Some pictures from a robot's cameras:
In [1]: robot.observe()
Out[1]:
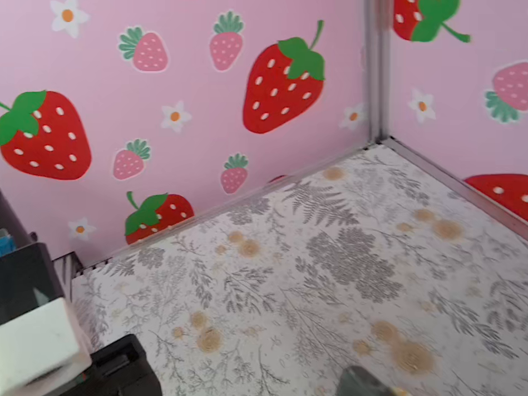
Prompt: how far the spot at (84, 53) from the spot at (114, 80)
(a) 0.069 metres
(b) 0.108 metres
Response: a

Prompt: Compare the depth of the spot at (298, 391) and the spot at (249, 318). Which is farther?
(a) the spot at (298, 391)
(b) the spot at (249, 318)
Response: b

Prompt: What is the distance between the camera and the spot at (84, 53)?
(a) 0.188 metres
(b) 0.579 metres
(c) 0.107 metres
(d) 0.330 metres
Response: b

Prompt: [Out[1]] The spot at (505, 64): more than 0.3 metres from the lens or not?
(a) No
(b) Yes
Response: b

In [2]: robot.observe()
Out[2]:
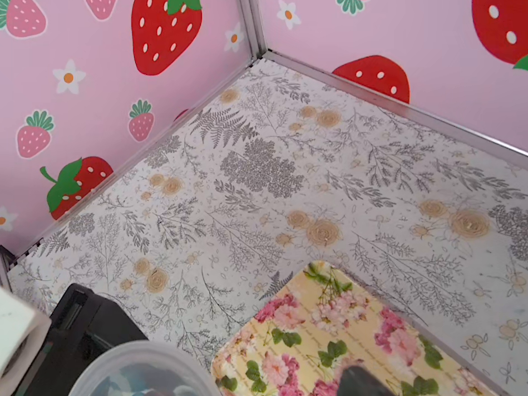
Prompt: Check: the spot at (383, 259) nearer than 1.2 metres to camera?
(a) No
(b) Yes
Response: b

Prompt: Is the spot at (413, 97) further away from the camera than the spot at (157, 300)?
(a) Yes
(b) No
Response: a

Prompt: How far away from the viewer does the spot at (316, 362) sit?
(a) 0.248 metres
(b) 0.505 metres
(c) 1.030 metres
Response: b

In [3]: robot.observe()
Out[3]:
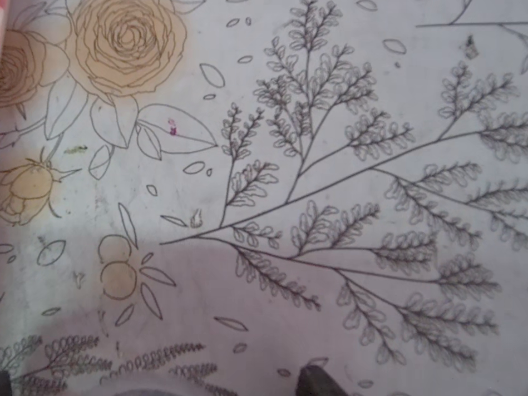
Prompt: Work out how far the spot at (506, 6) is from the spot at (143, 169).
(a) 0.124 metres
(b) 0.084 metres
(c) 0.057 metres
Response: a

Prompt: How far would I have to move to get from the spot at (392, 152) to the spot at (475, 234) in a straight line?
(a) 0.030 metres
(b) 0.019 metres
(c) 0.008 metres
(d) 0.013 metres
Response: a

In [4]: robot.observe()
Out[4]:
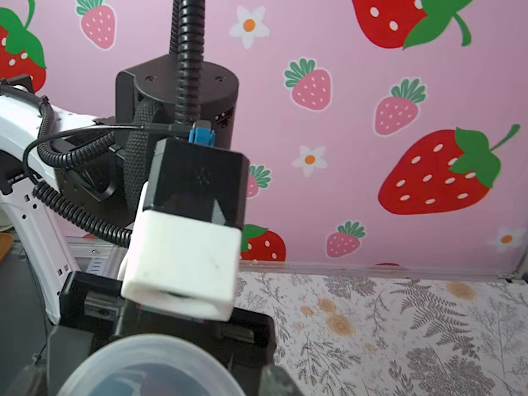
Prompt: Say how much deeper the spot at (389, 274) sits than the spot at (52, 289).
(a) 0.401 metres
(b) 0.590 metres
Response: a

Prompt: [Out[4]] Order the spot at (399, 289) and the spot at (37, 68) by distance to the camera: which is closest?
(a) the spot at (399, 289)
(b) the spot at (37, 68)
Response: b

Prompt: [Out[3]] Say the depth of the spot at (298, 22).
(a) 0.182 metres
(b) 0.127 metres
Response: b

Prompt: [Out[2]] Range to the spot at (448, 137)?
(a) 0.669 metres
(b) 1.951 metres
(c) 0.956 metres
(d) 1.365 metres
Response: a

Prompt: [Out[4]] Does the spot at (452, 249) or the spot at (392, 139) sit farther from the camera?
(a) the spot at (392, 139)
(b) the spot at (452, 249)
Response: b

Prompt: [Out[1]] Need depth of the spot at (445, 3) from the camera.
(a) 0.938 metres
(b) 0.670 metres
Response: b

